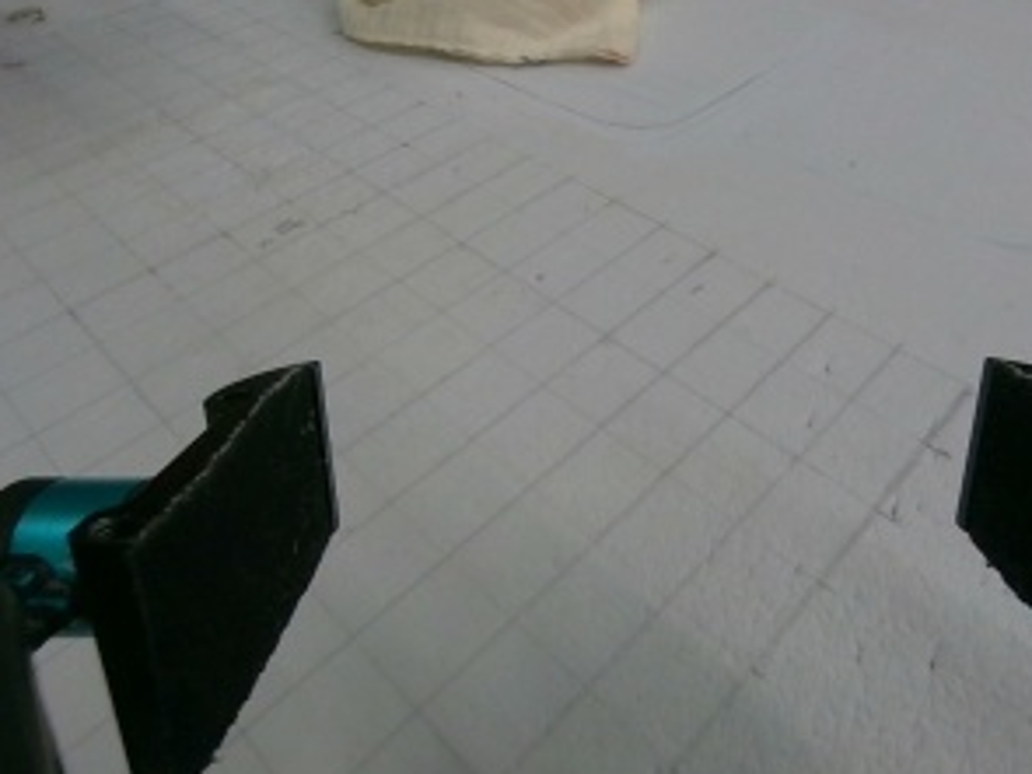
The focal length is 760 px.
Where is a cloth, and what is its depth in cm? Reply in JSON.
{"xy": [502, 1], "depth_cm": 31.0}
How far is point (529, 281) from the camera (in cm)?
21.6
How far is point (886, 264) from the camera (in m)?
0.219
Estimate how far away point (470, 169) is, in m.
0.257
